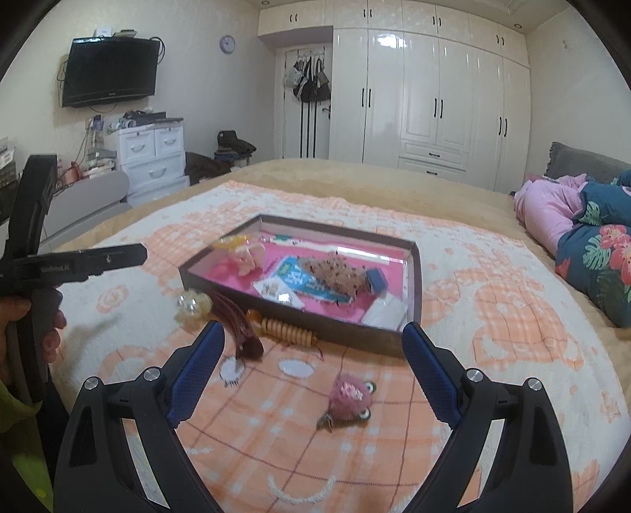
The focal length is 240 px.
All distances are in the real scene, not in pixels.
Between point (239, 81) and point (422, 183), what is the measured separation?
7.953 feet

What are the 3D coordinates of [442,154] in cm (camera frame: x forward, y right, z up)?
(219.4, 141.3, 114.8)

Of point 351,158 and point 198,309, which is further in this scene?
point 351,158

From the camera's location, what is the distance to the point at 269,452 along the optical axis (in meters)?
0.136

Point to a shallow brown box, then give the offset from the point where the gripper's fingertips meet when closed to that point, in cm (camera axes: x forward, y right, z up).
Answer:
(414, 284), offset (18.6, 14.0, 0.2)

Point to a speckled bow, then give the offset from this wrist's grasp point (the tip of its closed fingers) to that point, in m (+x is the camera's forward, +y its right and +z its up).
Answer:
(335, 276), offset (0.174, 0.027, 0.015)

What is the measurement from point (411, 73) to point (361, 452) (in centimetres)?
295.1

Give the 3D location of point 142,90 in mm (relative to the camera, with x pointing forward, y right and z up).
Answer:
(1085, -1226, 1217)

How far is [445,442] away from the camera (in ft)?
0.443

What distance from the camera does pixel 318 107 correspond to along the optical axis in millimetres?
2841

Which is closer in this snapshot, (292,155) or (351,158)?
(351,158)

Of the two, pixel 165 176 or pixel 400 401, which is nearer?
pixel 400 401

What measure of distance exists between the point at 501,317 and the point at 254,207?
596 mm

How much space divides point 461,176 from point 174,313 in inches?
111.99

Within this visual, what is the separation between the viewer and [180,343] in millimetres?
222

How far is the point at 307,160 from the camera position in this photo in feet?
5.389

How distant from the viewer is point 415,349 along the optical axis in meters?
0.094

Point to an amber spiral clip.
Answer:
(288, 330)

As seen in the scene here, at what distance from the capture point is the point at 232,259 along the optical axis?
1.218 ft

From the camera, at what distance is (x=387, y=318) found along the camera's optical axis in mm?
261

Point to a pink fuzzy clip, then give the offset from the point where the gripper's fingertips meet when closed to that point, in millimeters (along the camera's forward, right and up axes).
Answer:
(349, 399), offset (32, 26, -69)
